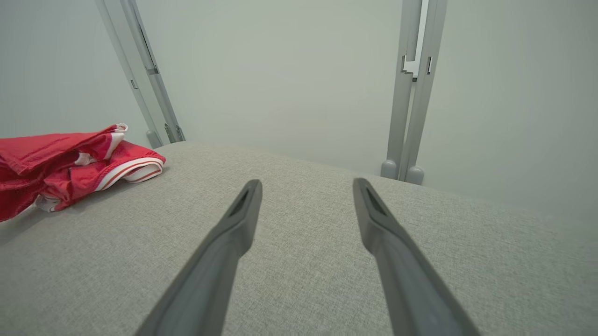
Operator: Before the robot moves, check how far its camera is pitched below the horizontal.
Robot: 29 degrees
